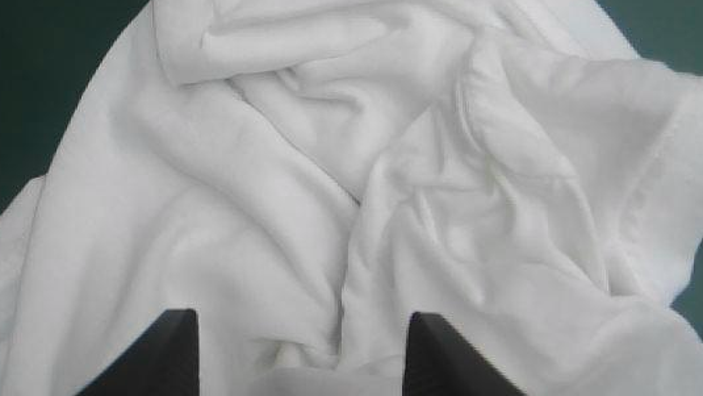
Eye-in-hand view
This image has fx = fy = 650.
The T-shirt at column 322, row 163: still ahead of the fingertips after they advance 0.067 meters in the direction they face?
Yep
